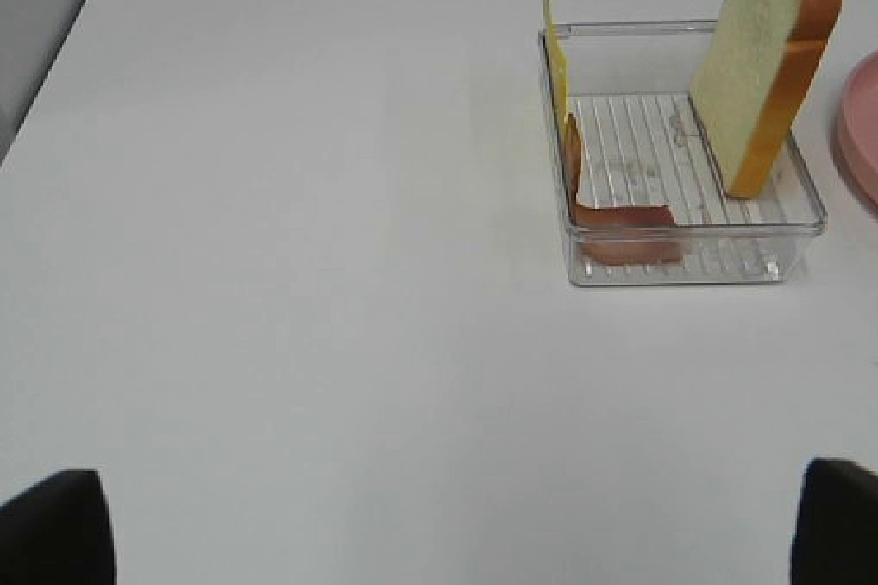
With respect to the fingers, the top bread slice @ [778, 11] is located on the right.
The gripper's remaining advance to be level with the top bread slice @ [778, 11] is 37.3 cm.
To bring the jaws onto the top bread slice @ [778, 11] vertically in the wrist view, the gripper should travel 5.4 cm up.
